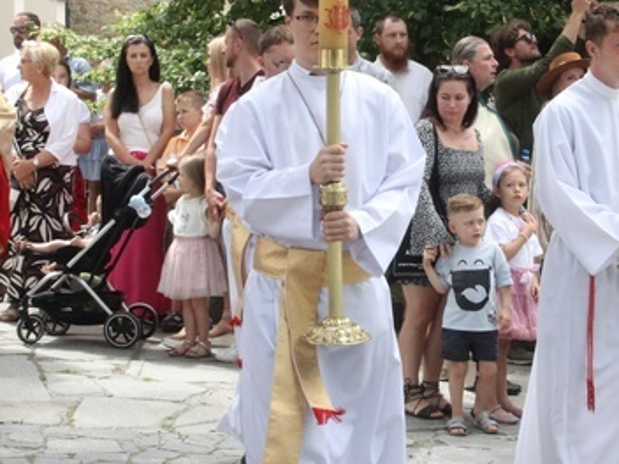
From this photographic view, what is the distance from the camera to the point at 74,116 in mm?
11624

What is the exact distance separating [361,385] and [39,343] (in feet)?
17.6

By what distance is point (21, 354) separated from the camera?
10052 millimetres

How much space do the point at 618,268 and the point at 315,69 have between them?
1.95 metres

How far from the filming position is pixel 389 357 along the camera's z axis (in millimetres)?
5543

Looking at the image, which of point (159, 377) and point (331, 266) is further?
point (159, 377)

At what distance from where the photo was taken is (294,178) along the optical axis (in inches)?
211

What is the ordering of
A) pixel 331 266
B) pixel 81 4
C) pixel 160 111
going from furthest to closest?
1. pixel 81 4
2. pixel 160 111
3. pixel 331 266

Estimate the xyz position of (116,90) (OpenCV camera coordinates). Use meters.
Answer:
(-1.32, -0.97, 11.38)

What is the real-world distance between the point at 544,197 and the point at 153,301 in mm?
4641

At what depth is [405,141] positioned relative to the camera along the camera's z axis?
5.68m

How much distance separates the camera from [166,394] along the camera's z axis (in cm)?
903

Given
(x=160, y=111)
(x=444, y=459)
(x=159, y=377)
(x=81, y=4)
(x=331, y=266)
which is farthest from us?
(x=81, y=4)

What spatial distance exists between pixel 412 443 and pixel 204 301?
2.52 m

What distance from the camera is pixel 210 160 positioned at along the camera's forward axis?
31.9 feet

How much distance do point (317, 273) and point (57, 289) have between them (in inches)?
209

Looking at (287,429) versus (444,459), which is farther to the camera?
(444,459)

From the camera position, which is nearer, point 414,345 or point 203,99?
point 414,345

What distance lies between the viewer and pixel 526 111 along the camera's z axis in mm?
10003

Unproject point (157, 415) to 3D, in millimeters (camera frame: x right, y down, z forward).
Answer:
(-771, 934, 8477)

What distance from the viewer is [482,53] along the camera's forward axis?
362 inches

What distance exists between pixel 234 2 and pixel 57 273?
4042mm

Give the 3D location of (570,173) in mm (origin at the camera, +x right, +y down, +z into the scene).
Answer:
(1094, -246, 6863)
